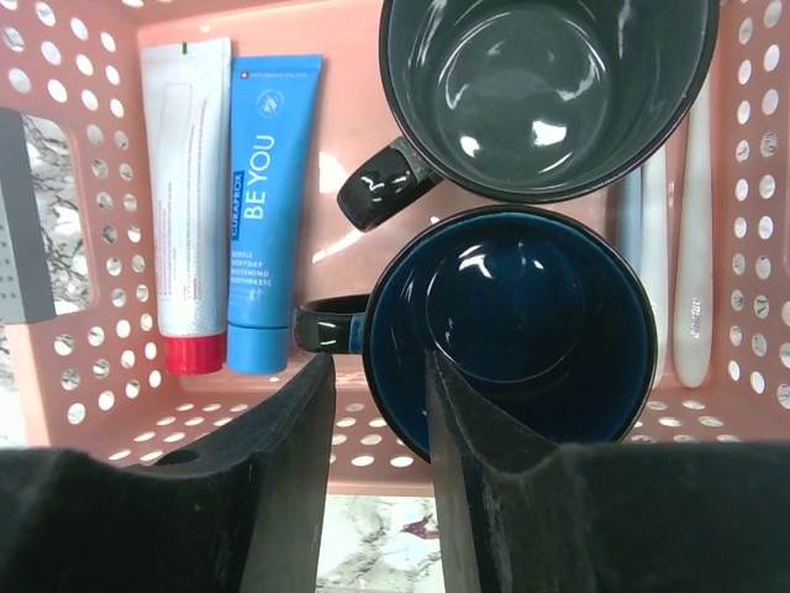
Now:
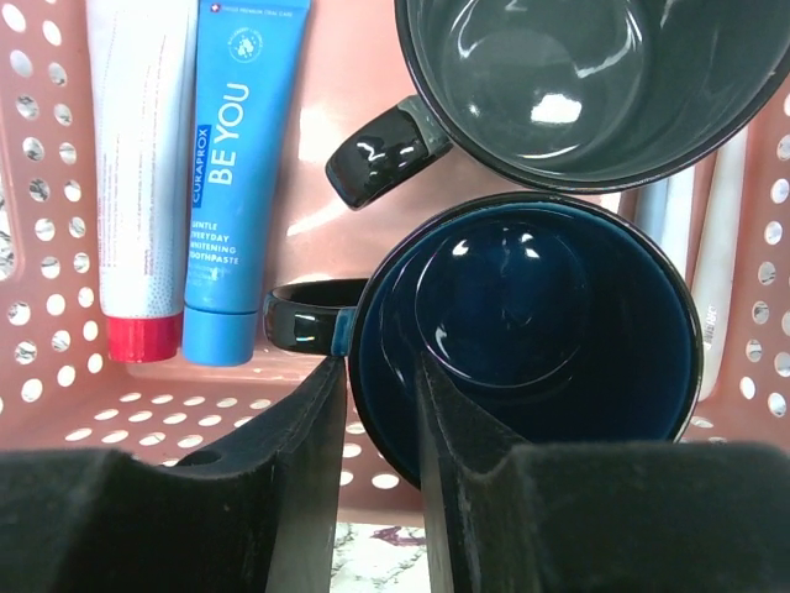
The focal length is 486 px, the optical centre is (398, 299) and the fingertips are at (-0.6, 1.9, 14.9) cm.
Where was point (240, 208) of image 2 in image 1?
[270, 238]
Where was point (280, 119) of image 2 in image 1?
[301, 162]
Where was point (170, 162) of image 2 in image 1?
[212, 204]
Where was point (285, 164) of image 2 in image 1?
[307, 200]
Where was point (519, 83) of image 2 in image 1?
[503, 115]
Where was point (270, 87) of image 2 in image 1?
[292, 136]
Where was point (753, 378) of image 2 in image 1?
[738, 361]
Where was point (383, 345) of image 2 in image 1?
[396, 347]
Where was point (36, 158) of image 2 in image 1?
[106, 209]
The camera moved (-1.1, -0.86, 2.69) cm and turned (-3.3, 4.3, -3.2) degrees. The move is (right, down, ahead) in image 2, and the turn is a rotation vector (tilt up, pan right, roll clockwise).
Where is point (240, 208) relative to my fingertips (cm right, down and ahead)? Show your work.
Match in image 1: (270, 238)
Lens distortion: small
With the camera's turn undone = (270, 238) rotated by (3.3, -4.3, 3.2) degrees = (233, 199)
Shift in y = 199 - 208 = -9 px, too small to triangulate
Depth ≈ 18.6 cm
Right of the camera = (x - centre x) × depth / focal length = (240 - 398) × 18.6 / 486 = -6.0 cm
Down from the camera = (y - centre y) × depth / focal length = (208 - 299) × 18.6 / 486 = -3.5 cm
From the fingertips = (right, down, depth) - fingertips = (-6.0, -3.5, 18.6) - (-0.6, 1.9, 14.9) = (-5.4, -5.4, 3.7) cm
Between the fingers? no
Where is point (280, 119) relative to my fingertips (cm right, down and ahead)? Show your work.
Match in image 1: (301, 162)
Lens distortion: small, but there's too little parallax to triangulate reliably
Depth ≈ 18.9 cm
Right of the camera = (x - centre x) × depth / focal length = (280 - 398) × 18.9 / 486 = -4.6 cm
Down from the camera = (y - centre y) × depth / focal length = (119 - 299) × 18.9 / 486 = -7.0 cm
From the fingertips = (right, down, depth) - fingertips = (-4.6, -7.0, 18.9) - (-0.6, 1.9, 14.9) = (-4.0, -8.9, 4.0) cm
Between the fingers? no
